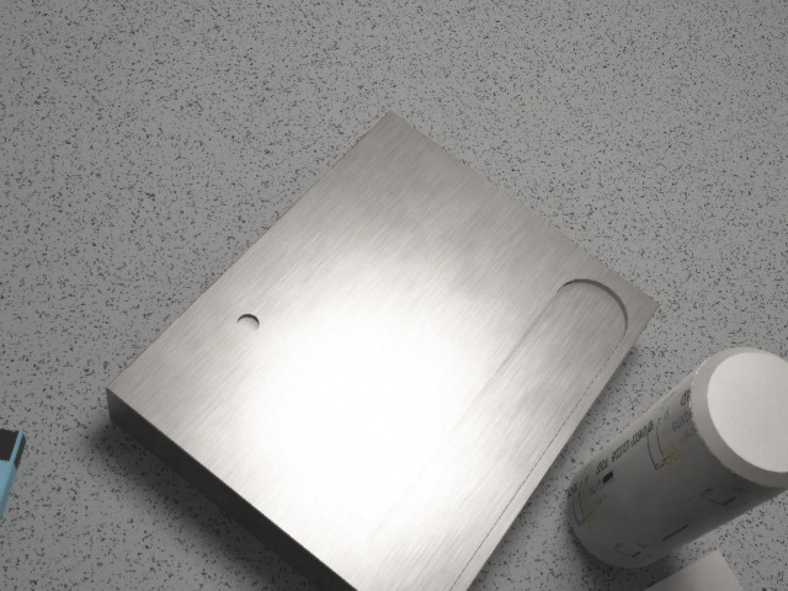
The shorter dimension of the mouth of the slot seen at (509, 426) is 0.038 meters.
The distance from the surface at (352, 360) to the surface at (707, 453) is 0.158 meters.
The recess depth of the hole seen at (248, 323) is 0.003 meters.
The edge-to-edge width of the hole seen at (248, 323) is 0.010 meters.
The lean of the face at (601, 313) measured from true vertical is 90°.
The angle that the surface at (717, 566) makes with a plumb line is 90°.
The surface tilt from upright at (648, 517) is 0°.
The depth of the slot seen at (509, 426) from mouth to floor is 0.004 meters.
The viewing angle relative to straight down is 30°.
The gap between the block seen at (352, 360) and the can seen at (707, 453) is 0.014 meters.
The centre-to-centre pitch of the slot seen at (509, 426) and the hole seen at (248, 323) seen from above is 0.123 meters.
